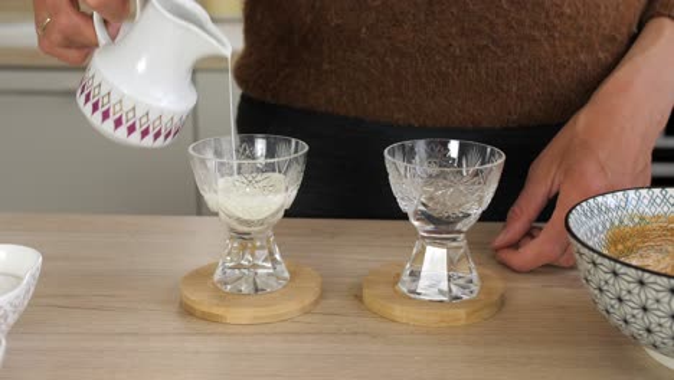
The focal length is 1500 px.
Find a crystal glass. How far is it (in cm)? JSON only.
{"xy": [442, 210], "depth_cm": 100.0}
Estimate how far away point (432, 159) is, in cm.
104.8
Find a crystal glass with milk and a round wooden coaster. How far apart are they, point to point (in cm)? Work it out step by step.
Crystal glass with milk: pixel (249, 203), depth ≈ 99.3 cm
Round wooden coaster: pixel (249, 304), depth ≈ 98.1 cm
Difference in the image plane ≈ 6.6 cm
Depth difference = 99.3 − 98.1 = 1.2 cm
Straight-line distance = √(difference in the image plane² + depth difference²) = √(6.6² + 1.2²) = 6.7 cm
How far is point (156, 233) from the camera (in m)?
1.13
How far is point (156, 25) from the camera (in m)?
0.99
